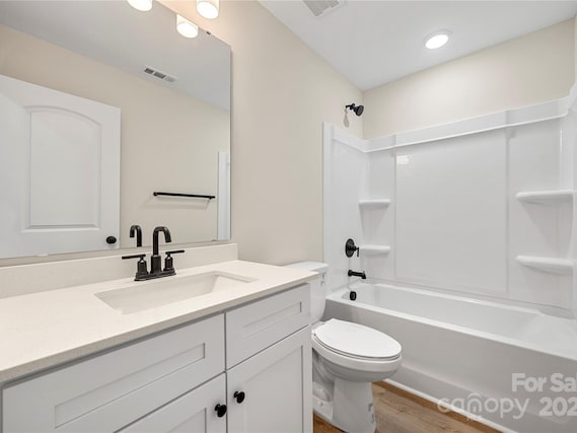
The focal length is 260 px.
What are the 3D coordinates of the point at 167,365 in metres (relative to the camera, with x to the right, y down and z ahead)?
(-0.30, 0.37, 0.65)

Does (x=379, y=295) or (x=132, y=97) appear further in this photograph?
(x=379, y=295)

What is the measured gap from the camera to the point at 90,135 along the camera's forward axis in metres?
1.02

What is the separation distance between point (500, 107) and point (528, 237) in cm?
101

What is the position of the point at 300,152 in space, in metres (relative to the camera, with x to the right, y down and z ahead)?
(0.09, -0.48, 1.99)

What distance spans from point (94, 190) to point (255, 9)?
144 cm

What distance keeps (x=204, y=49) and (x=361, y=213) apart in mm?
1952

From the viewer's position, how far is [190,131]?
1.34 meters

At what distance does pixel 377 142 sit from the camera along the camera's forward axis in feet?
8.64

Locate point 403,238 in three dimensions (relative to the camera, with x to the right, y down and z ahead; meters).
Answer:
(1.09, 0.21, 2.47)

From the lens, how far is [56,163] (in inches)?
37.4

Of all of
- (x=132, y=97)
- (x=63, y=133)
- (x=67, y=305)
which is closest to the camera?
(x=67, y=305)

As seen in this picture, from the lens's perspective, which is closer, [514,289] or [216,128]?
[216,128]

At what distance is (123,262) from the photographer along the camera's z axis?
1.08 metres

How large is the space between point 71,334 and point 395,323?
1.77 m

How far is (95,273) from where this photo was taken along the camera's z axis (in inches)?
39.6

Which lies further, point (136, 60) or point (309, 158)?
point (309, 158)

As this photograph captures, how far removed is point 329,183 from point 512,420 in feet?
6.00

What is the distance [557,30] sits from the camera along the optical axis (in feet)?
5.90

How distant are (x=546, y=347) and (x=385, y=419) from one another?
941 millimetres

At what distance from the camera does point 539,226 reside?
72.6 inches

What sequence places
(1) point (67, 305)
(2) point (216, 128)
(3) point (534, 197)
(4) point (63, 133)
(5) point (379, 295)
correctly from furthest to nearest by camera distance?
(5) point (379, 295) > (3) point (534, 197) > (2) point (216, 128) > (4) point (63, 133) > (1) point (67, 305)

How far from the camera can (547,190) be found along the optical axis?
1.82 metres
